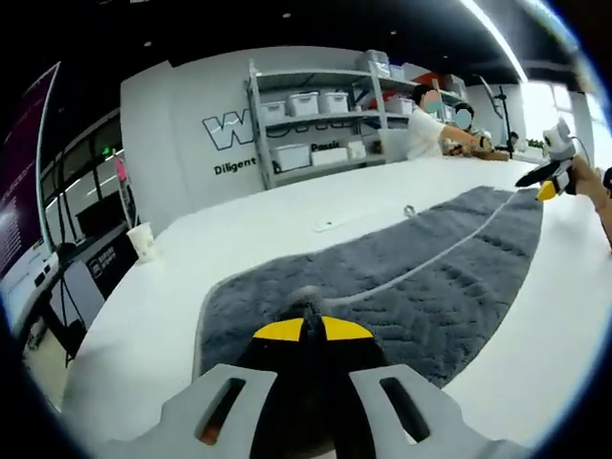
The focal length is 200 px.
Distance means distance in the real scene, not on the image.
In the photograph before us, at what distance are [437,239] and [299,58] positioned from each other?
9.916ft

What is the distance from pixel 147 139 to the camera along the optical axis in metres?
1.62

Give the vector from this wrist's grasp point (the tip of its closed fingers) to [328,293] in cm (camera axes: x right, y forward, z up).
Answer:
(2.1, 6.9, -1.2)

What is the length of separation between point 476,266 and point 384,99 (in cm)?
342.0

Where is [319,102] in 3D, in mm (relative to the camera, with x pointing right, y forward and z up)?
(111, 1990, 1438)

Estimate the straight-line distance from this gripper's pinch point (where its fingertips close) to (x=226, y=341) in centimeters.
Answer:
8.8

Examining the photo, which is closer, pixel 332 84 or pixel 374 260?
pixel 374 260

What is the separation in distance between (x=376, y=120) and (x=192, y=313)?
323.5 cm

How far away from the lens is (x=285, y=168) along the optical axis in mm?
2189

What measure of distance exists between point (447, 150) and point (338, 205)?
1.40m

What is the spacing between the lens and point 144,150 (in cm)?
163.8

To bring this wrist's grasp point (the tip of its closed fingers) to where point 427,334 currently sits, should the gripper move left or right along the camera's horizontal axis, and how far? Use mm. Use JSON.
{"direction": "right", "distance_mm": 92}

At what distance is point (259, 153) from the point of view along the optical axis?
2337mm

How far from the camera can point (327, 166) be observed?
7.433 feet

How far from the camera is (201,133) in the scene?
2.01 m

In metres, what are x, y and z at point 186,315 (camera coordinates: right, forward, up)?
(-0.144, 0.191, -0.100)

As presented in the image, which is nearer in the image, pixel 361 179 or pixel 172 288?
pixel 172 288

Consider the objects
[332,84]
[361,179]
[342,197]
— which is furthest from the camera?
[332,84]

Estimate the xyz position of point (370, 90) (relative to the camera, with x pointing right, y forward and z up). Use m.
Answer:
(0.945, 2.535, 2.173)

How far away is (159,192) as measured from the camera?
185.0 cm

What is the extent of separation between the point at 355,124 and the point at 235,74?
1866 mm

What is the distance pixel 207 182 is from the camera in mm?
2216

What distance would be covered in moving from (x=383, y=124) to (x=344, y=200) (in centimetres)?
221.1

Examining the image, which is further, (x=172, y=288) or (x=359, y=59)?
(x=359, y=59)

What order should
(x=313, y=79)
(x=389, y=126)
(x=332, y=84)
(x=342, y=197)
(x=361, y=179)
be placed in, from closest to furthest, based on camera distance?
(x=342, y=197), (x=361, y=179), (x=313, y=79), (x=332, y=84), (x=389, y=126)

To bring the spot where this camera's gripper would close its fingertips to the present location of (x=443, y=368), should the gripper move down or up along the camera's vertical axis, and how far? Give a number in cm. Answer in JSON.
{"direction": "down", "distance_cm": 4.1}

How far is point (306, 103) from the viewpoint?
181.2 centimetres
